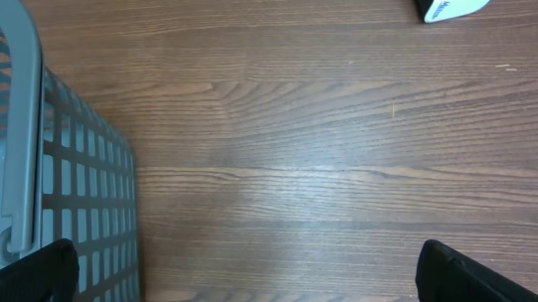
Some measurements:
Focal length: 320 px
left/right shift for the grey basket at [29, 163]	4.3 inches left
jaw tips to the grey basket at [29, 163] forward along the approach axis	2.9 inches
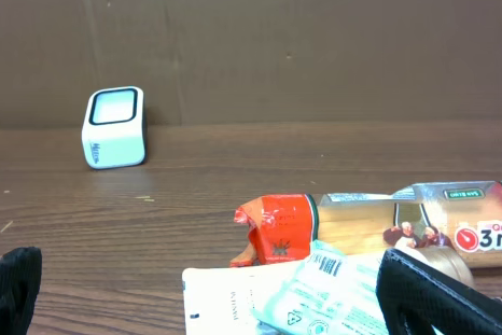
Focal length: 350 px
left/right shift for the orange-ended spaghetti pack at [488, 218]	9.5 inches right
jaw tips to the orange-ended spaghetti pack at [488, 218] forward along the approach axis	6.8 inches
